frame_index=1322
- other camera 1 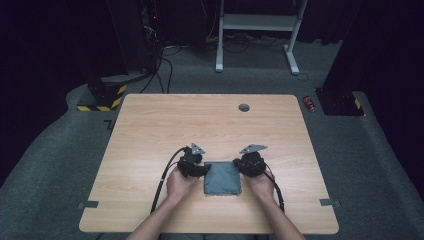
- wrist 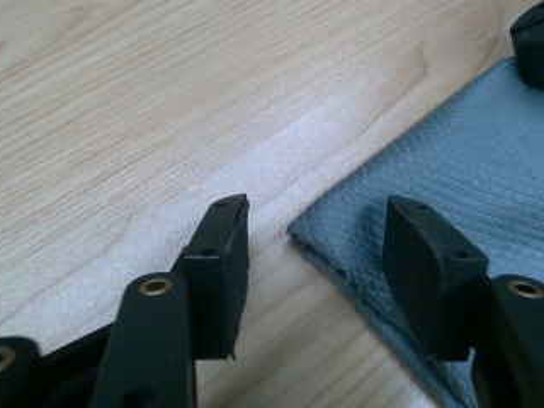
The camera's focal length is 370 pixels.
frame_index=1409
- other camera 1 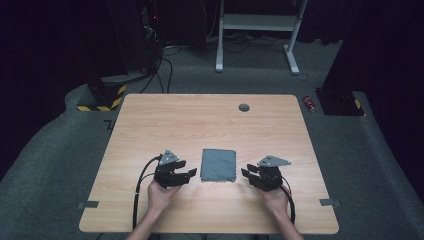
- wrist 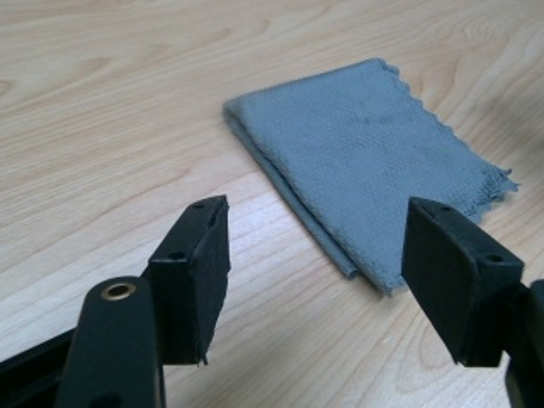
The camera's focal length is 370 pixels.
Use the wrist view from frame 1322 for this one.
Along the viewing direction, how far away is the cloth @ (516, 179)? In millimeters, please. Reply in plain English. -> 100 mm, roughly.
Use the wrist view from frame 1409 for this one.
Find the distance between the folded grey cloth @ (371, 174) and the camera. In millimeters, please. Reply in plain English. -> Roughly 195 mm.
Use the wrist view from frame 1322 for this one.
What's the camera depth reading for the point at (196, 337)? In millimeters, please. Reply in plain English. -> 74 mm from the camera.
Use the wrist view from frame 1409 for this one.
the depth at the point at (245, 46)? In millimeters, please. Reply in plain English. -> 246 mm or so.
